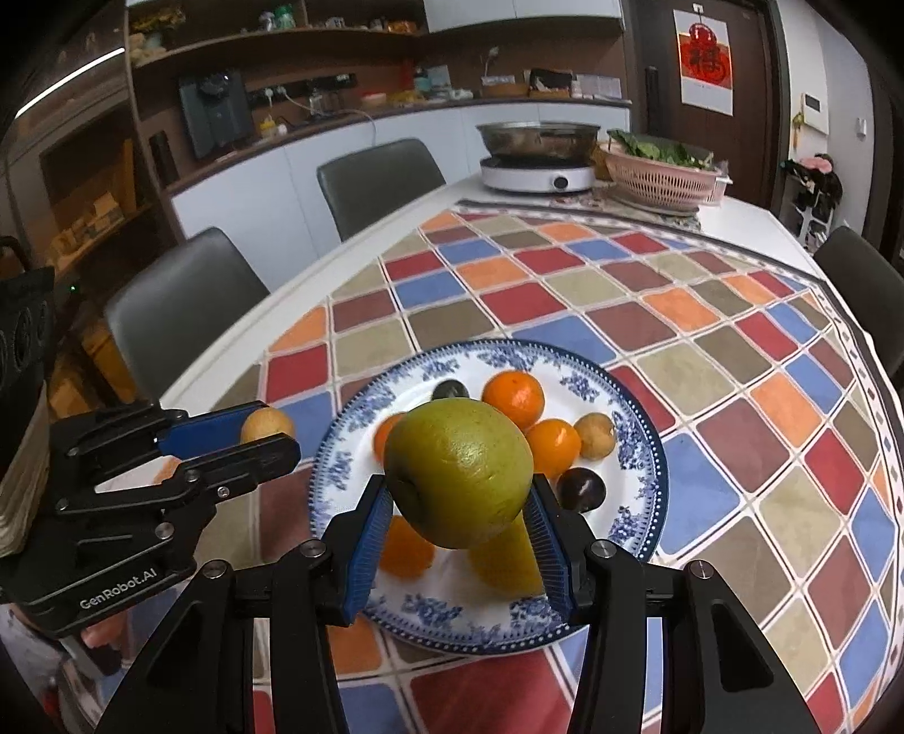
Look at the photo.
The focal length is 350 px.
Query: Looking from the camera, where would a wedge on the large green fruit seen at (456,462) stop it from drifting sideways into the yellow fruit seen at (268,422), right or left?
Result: left
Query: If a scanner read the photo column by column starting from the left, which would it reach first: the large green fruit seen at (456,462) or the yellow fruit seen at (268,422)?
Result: the yellow fruit
